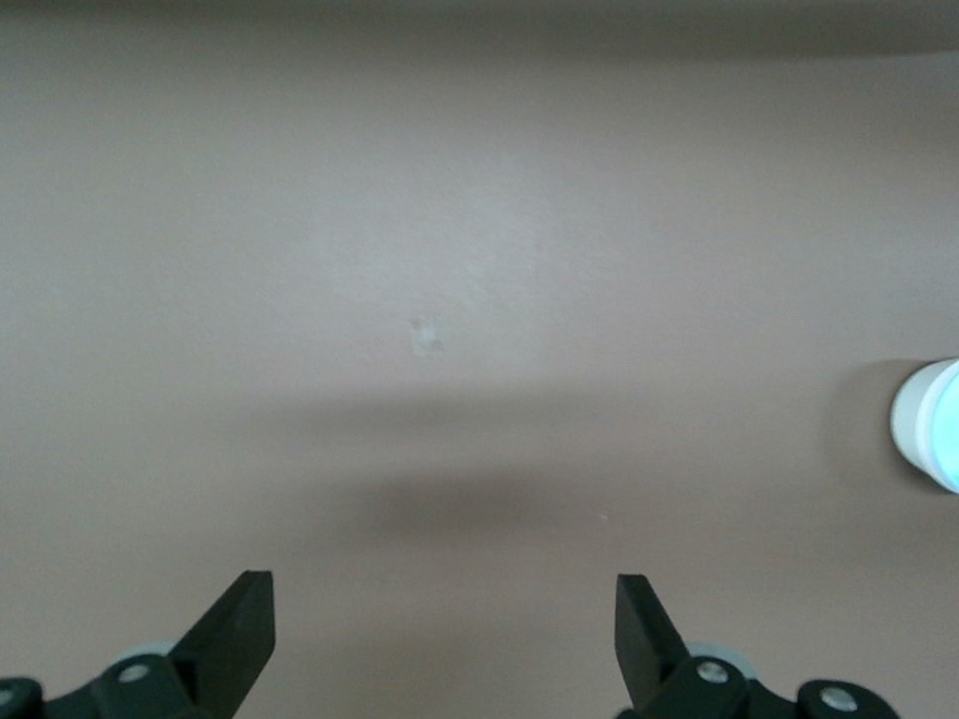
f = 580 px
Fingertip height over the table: 314 millimeters
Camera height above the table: 472 millimeters
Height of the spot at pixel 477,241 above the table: 0 millimeters
